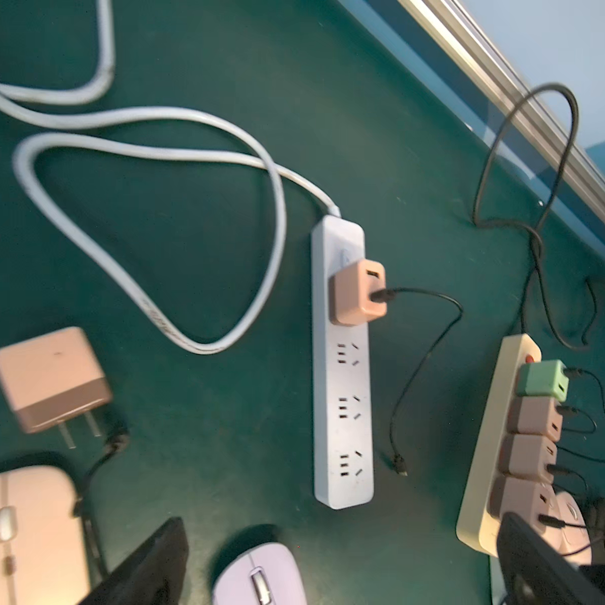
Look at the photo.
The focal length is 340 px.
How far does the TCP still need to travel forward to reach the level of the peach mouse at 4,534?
Roughly 4.4 centimetres.
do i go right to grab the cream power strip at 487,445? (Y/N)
Y.
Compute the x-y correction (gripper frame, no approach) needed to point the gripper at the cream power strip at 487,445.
Right: 16.3 centimetres and down: 19.1 centimetres.
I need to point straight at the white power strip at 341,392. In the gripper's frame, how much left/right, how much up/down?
Left: 0.1 centimetres and down: 7.9 centimetres.
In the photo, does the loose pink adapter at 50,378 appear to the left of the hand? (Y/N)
Y.
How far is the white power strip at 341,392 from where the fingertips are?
Roughly 17.9 centimetres.
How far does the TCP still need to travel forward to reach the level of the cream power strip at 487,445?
Roughly 22.1 centimetres.
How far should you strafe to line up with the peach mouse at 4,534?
Left: 16.6 centimetres.
